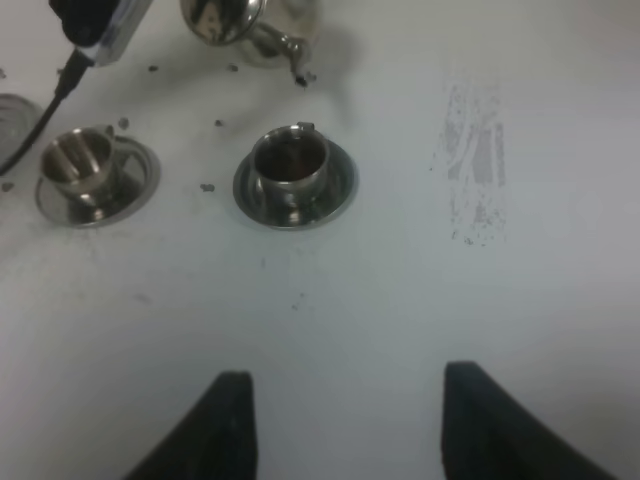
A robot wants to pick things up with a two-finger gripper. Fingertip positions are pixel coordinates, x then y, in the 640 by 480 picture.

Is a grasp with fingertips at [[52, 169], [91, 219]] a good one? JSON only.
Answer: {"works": true}

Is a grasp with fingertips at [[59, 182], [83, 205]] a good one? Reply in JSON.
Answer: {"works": false, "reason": "too_narrow"}

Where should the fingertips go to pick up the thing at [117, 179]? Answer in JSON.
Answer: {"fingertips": [[42, 214], [118, 136]]}

